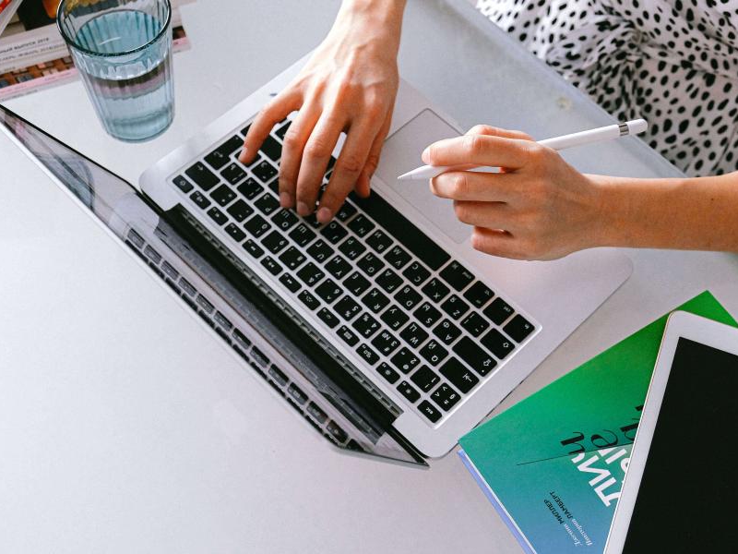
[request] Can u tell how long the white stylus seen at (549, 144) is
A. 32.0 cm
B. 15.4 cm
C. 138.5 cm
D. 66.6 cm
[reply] B
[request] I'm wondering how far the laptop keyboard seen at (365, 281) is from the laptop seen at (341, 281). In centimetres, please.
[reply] 1.5 cm
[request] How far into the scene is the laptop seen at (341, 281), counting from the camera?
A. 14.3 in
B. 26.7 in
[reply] B
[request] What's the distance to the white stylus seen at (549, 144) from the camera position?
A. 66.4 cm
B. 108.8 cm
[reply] A
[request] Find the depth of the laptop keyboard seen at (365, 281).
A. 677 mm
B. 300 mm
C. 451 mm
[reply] A
